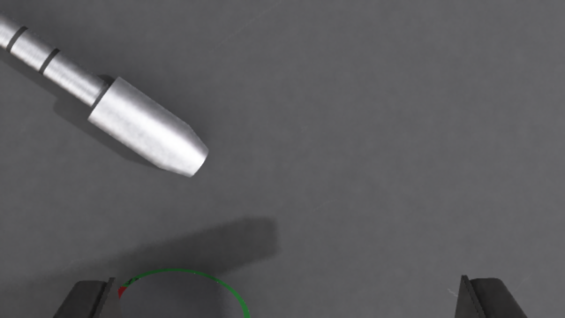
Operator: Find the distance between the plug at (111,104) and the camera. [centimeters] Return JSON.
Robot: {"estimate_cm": 12.0}
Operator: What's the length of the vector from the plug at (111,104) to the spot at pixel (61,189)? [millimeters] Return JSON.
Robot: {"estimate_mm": 33}
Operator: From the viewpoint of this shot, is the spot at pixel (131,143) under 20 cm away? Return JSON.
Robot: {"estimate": true}
